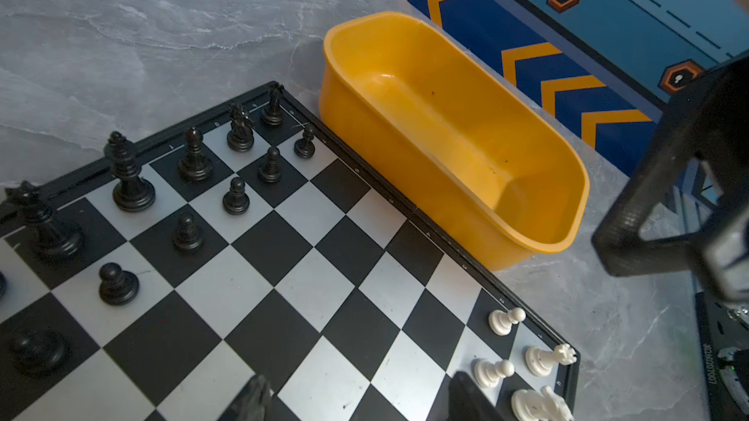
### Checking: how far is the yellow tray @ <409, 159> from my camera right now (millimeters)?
240

